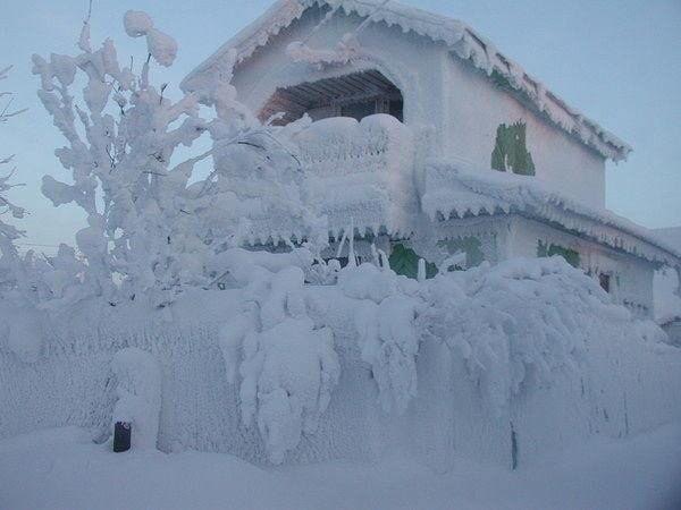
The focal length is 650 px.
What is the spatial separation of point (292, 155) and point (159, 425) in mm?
2833

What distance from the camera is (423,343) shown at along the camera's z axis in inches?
197

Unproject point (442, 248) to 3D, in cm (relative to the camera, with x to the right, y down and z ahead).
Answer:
(170, -10, 1092)

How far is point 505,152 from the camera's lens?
13.5m

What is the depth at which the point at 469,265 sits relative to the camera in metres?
10.8

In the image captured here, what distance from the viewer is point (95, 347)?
5949 millimetres

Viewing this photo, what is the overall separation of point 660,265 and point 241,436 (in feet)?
44.5

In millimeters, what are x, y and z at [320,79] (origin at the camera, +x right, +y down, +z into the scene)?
(-401, -3544, 13188)

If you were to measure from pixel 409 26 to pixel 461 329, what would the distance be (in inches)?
321

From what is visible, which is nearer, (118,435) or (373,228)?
(118,435)

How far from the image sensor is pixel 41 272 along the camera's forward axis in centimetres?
651

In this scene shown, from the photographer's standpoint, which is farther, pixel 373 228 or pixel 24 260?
pixel 373 228

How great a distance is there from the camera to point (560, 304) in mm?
5012

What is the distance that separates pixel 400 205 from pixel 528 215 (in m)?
2.05

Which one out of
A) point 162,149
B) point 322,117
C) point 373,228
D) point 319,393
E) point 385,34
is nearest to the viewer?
point 319,393

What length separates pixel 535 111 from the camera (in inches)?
574

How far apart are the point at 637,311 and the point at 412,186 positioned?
7.63m

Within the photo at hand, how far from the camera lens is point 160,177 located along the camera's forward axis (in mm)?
6430

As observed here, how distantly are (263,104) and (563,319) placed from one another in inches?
394

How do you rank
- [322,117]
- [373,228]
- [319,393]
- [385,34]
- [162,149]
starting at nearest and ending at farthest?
[319,393]
[162,149]
[373,228]
[385,34]
[322,117]

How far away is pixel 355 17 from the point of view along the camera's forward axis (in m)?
12.6

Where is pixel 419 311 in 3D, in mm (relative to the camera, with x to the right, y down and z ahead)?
(589, 419, 4871)
